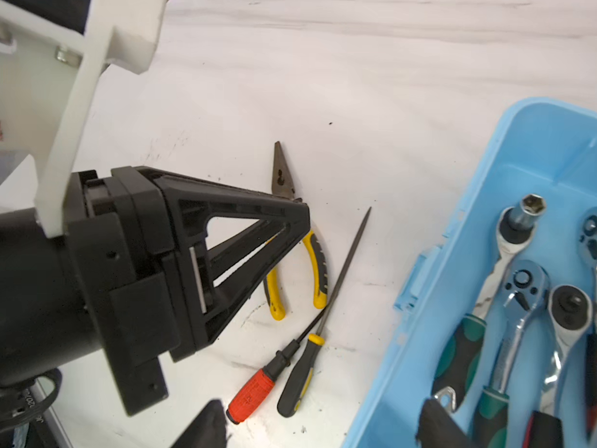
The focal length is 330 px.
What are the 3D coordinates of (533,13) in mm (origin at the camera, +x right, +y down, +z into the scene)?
(228, -189, 305)

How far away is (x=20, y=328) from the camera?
10.9cm

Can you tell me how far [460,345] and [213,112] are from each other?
1.084 feet

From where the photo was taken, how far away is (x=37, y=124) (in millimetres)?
114

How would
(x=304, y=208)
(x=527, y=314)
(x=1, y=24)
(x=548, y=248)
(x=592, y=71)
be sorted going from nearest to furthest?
(x=1, y=24), (x=304, y=208), (x=527, y=314), (x=548, y=248), (x=592, y=71)

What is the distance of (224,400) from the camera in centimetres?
27.9

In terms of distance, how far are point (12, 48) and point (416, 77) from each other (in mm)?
307

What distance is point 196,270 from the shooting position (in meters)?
0.129

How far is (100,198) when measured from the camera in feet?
0.374

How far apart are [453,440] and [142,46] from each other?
0.472ft

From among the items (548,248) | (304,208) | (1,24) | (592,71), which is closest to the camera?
(1,24)

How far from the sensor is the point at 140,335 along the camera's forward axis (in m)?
0.108

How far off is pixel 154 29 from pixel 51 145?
50mm

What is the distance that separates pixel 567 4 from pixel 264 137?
314 mm

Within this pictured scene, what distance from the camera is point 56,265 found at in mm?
114

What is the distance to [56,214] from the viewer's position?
0.110 meters

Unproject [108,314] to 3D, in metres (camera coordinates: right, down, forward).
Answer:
(-0.057, 0.026, 0.101)

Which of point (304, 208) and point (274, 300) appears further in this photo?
point (274, 300)

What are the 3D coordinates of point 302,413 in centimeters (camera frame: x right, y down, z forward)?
(0.4, 14.2, 25.7)

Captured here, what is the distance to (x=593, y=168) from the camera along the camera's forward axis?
0.713 ft

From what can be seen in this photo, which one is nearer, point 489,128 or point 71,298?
point 71,298

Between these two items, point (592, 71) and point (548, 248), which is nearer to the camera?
point (548, 248)

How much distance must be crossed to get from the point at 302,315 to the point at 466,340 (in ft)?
0.426
